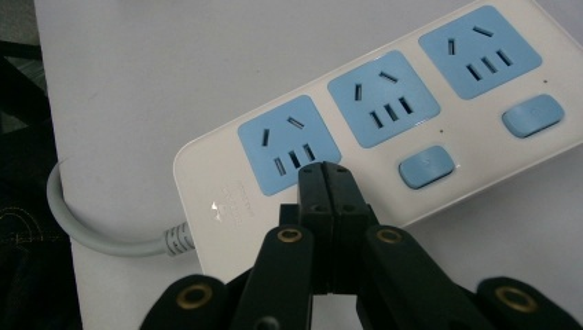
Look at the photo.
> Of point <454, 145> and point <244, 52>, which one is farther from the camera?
I think point <244, 52>.
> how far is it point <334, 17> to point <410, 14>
About 4.1 centimetres.
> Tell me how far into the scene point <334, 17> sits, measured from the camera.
It's roughly 17.3 centimetres from the lens.
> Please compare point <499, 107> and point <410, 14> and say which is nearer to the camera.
Point <499, 107> is closest.
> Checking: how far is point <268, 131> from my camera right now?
I'd estimate 12.5 centimetres.
